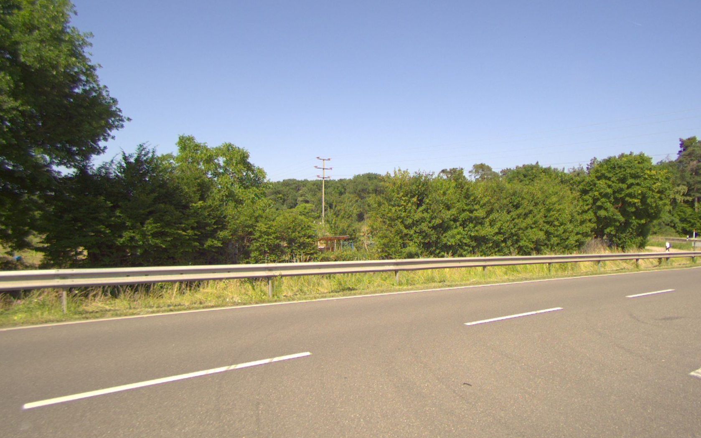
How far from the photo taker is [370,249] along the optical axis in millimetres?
25726

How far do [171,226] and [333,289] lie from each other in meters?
8.82

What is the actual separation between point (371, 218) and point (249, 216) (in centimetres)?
804

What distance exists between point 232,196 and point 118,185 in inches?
329

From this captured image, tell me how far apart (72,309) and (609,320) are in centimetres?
937

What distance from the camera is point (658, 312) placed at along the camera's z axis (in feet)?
26.7

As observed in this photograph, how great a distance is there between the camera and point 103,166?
55.5 ft

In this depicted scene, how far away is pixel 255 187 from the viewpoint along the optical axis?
78.5 ft

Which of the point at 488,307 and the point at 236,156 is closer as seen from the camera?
the point at 488,307

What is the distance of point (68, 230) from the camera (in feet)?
48.6

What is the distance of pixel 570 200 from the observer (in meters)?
36.9

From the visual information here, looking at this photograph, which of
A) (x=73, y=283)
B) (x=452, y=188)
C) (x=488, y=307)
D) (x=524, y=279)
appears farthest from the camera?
(x=452, y=188)

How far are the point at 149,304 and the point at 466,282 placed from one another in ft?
27.9

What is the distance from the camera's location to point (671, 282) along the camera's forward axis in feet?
43.3

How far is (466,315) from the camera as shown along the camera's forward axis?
292 inches

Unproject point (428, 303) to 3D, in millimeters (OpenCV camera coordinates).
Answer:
(1600, 1669, 8442)

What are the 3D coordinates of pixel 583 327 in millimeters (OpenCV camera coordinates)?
(3686, 1666, 6592)

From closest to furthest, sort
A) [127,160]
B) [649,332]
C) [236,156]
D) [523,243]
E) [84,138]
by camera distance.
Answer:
[649,332], [84,138], [127,160], [236,156], [523,243]

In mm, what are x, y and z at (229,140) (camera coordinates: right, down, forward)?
(-7393, -4597, 24951)

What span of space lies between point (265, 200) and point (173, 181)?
26.7ft

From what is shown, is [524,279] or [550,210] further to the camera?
[550,210]

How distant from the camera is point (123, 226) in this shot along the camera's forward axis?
51.7 feet

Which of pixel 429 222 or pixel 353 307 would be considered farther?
pixel 429 222
